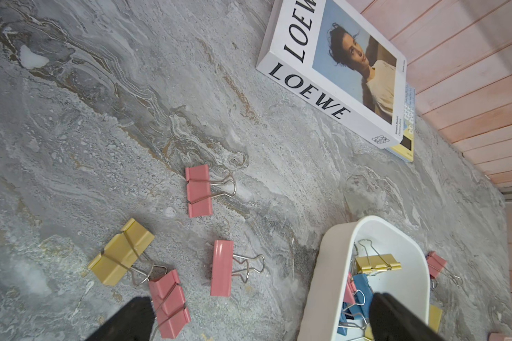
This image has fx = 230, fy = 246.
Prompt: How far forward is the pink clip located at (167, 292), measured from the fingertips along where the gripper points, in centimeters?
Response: 8.1

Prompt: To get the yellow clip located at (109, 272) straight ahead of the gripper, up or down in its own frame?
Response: down

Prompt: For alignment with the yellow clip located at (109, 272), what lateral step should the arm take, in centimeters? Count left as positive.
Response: 12.6

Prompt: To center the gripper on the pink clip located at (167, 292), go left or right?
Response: left

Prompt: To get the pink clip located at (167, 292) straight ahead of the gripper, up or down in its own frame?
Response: down

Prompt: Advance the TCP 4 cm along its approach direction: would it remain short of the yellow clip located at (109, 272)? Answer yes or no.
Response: yes

